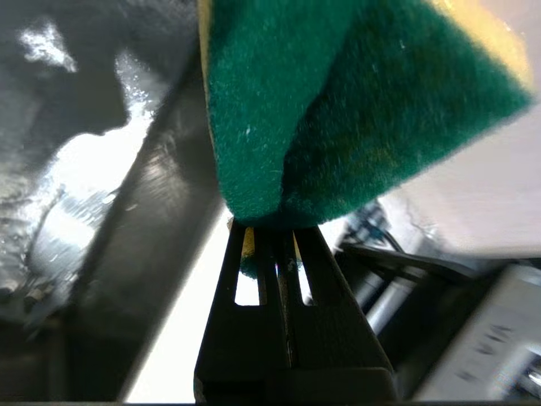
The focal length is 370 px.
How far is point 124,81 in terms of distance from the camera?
1.274 ft

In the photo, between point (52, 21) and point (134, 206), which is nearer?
point (52, 21)

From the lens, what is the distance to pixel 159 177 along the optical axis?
1.388 ft

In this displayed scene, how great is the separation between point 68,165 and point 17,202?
65 mm

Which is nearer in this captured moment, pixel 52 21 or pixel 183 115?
pixel 52 21

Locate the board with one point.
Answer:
(527, 180)

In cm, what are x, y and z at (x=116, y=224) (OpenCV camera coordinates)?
(-18.0, 2.5, 41.5)

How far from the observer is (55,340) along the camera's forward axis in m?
0.377

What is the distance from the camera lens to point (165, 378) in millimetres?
234

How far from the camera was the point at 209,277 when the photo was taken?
8.75 inches

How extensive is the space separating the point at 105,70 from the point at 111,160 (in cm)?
9.6

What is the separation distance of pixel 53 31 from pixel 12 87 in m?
0.069

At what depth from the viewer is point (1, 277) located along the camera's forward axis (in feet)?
1.229

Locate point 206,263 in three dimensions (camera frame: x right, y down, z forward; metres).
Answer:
(-0.040, 0.037, 0.222)

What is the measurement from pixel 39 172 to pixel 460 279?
467mm

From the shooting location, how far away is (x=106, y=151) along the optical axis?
0.396 meters

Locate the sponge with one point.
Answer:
(330,101)

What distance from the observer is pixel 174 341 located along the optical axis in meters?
0.228
